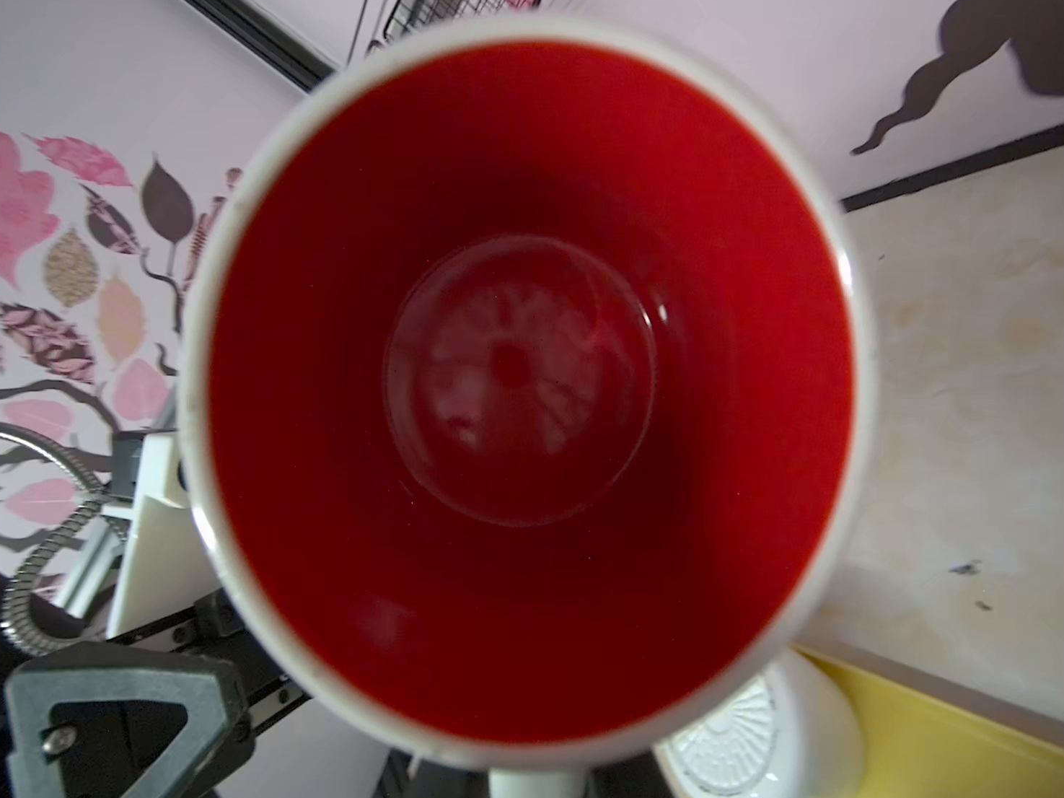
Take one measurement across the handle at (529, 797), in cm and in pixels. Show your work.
True span ≈ 1.2 cm
Edges: (489, 797), (581, 797)
Apparent span = 581 − 489 = 92 px
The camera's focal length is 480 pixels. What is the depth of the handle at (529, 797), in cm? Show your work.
Depth = focal length × true span ÷ apparent span = 480 × 1.2 ÷ 92 = 6.3 cm
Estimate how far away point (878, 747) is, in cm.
27.9
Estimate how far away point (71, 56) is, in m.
0.53
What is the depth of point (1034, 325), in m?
0.31
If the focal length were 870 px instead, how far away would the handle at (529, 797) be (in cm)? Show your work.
Depth = focal length × true span ÷ apparent span = 870 × 1.2 ÷ 92 = 11.3 cm
